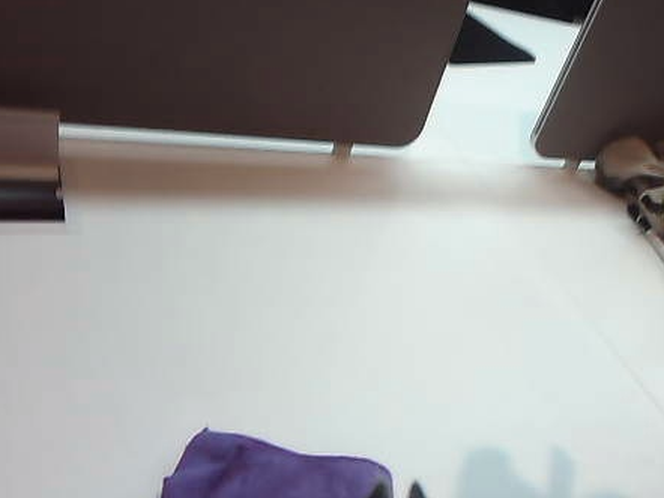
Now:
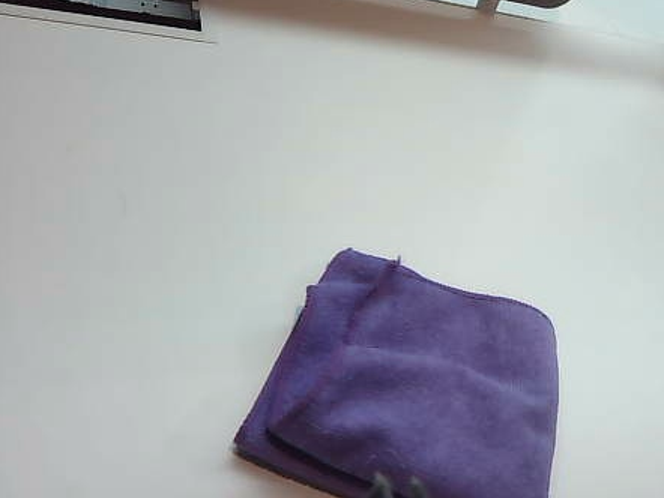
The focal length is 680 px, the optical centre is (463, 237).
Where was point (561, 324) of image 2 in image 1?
[401, 465]
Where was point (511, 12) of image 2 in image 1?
[364, 153]
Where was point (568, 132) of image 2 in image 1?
[414, 269]
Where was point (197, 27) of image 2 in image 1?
[61, 216]
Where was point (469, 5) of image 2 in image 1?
[324, 151]
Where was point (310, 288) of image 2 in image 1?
[166, 480]
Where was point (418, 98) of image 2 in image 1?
[274, 256]
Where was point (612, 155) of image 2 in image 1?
[454, 286]
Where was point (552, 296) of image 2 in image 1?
[394, 438]
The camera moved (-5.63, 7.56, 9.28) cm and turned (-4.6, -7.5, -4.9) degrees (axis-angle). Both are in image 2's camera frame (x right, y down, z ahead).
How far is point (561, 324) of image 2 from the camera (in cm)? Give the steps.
Same point in image 1: (401, 465)
Lens distortion: small
Corrected for the turn = (401, 465) rotated by (4.6, 7.5, 4.9) degrees = (474, 403)
Parallax in x = 474 - 561 = -87 px
Pixels from centre = 474 - 463 = 11 px
Depth = (focal length × move right - pixels from centre × move ahead) / parallax = (680 × (-5.63) - 11 × 9.28) / (-87) = (-3828.4 - 102.08) / (-87) = -3930.48 / (-87) = 45.2 cm
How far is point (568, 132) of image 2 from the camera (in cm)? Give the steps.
Same point in image 1: (414, 269)
Lens distortion: small
Corrected for the turn = (414, 269) rotated by (4.6, 7.5, 4.9) degrees = (503, 214)
Parallax in y = 214 - 132 = 82 px
Pixels from centre = 214 - 237 = -23 px
Depth = (focal length × move down - pixels from centre × move ahead) / parallax = (680 × 7.56 - (-23) × 9.28) / 82 = (5140.8 - (-213.44)) / 82 = 5354.24 / 82 = 65.3 cm
